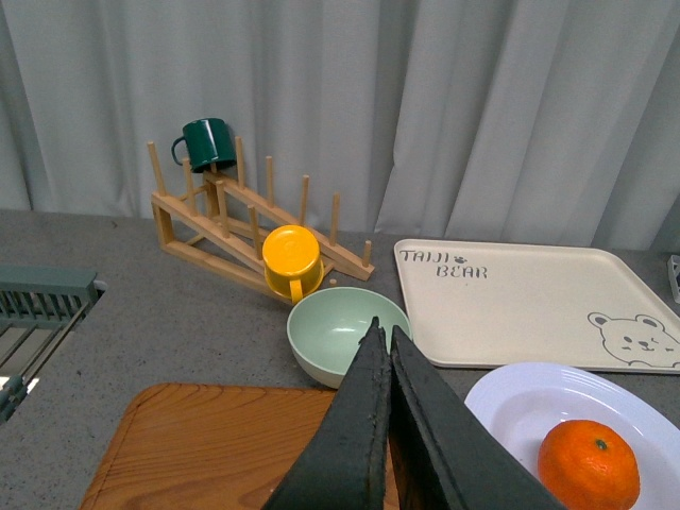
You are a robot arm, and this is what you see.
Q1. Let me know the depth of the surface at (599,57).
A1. 591 millimeters.

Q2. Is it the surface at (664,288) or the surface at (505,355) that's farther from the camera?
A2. The surface at (664,288).

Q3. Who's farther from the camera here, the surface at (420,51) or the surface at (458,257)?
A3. The surface at (458,257).

